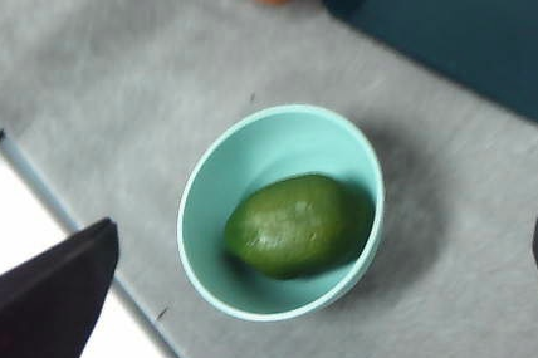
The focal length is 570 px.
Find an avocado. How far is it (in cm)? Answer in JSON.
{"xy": [293, 225], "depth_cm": 30.1}
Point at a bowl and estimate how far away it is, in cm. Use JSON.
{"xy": [216, 182], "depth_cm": 33.9}
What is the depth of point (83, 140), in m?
0.449
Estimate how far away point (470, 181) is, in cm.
33.5
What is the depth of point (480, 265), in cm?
31.1
